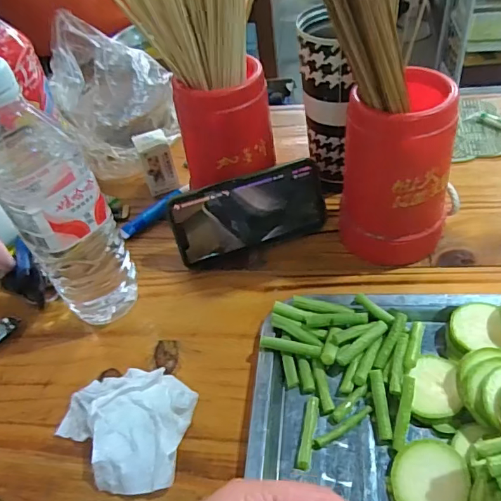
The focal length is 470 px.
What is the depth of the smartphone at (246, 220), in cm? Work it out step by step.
Edge pixels: (173, 234), (322, 191)
True size across the line of sight ≈ 14.8 cm
Size in pixels = √((322 - 173)² + (234 - 191)²) = 155 px
Distance = focal length · true size / size in pixels = 470 · 14.8 / 155 = 44.9 cm
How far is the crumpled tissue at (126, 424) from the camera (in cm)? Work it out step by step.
Edge pixels: (55, 430), (187, 429)
True size across the line of sight ≈ 9.7 cm
Size in pixels = √((187 - 55)² + (430 - 429)²) = 132 px
Distance = focal length · true size / size in pixels = 470 · 9.7 / 132 = 34.5 cm
